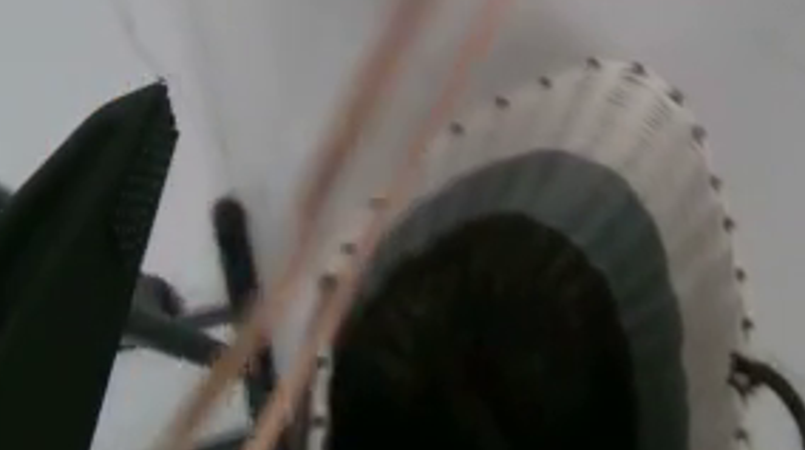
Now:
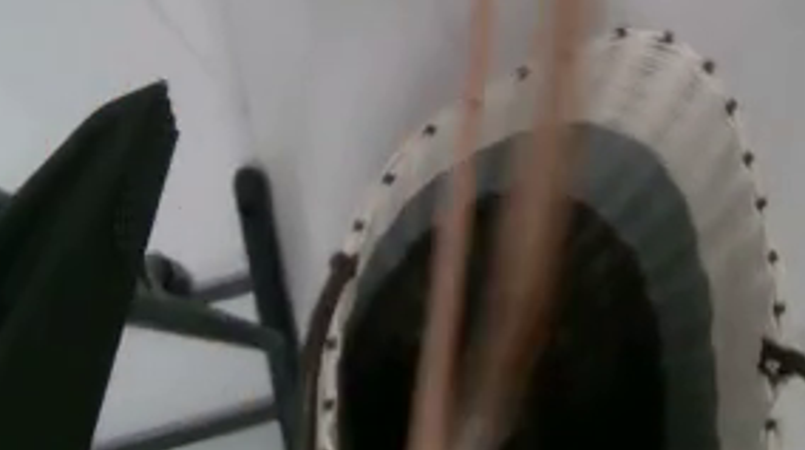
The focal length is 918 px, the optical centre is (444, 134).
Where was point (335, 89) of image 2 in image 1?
[312, 122]
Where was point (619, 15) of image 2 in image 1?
[591, 48]
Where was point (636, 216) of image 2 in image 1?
[607, 242]
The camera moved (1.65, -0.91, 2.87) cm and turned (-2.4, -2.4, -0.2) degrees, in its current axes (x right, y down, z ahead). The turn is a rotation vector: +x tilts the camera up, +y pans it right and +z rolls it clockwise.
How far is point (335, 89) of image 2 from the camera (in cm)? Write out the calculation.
Match in image 1: (312, 122)
Lens distortion: small
Corrected for the turn = (312, 122) rotated by (2.4, 2.4, 0.2) degrees = (351, 83)
Parallax in x = 351 - 335 = 16 px
Pixels from centre = 351 - 444 = -93 px
Depth = (focal length * move right - pixels from centre * move ahead) / parallax = (918 * 1.65 - (-93) * 2.87) / 16 = (1514.7 - (-266.91)) / 16 = 1781.61 / 16 = 111.4 cm
